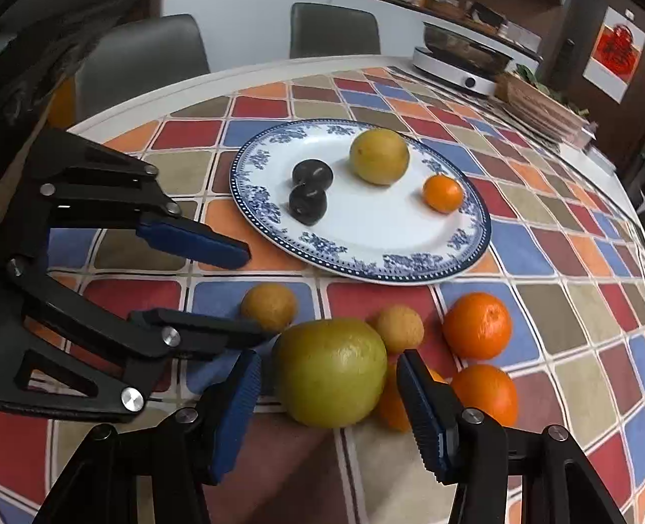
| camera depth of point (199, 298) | 164 mm |
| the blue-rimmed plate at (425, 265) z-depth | 191 mm |
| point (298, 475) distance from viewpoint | 112 mm |
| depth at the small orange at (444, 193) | 232 mm |
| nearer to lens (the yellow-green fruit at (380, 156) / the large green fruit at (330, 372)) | the large green fruit |
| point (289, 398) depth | 108 mm |
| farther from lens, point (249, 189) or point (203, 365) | point (249, 189) |
